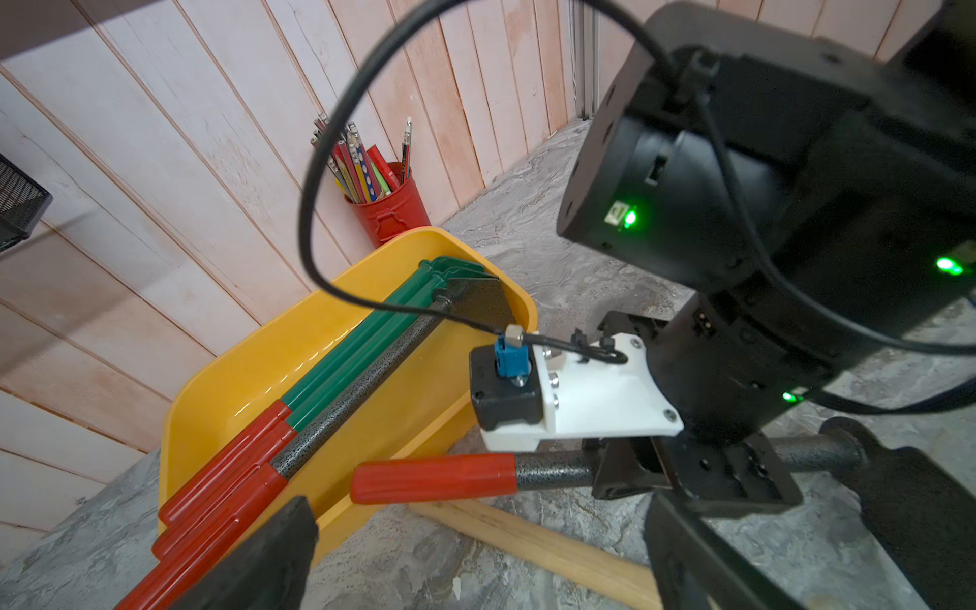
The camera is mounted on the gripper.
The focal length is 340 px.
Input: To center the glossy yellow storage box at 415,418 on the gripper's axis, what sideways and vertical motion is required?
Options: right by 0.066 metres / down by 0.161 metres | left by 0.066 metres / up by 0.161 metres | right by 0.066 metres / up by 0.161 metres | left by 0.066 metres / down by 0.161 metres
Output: left by 0.066 metres / down by 0.161 metres
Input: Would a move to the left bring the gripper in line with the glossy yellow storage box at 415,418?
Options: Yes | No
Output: Yes
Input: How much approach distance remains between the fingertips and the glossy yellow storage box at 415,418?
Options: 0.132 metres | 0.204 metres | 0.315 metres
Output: 0.204 metres
